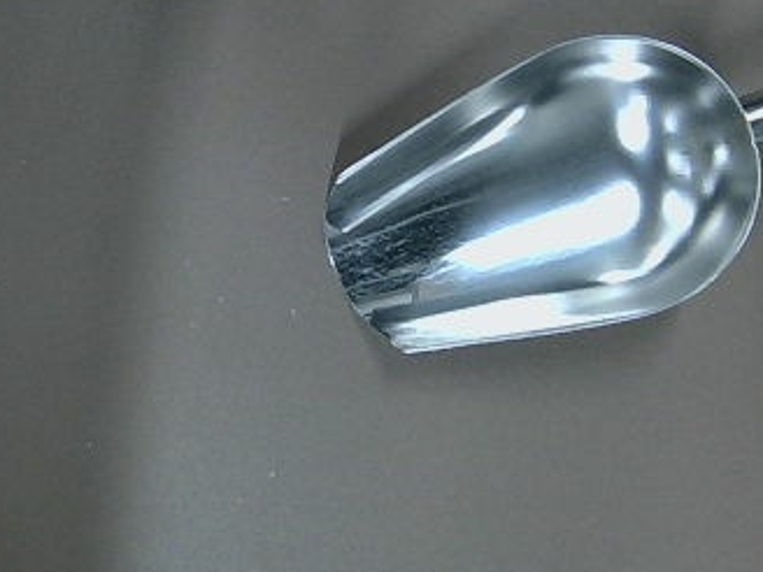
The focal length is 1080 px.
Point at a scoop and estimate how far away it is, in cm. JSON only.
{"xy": [580, 194], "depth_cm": 38.2}
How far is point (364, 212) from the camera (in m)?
0.390
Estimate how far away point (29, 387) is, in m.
0.409
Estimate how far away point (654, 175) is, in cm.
37.8
